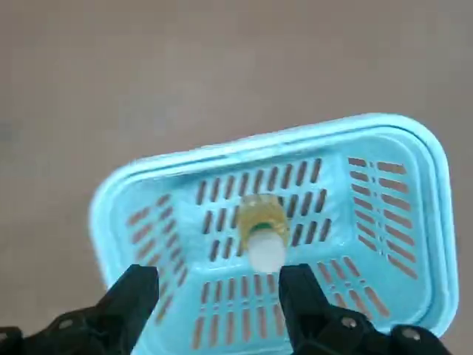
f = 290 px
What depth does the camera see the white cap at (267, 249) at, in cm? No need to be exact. About 28 cm from the camera.
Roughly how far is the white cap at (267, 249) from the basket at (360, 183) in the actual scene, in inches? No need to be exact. 7 in
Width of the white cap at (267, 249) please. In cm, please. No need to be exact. Probably around 4 cm.
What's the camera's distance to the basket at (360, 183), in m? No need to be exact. It's about 0.38 m away.
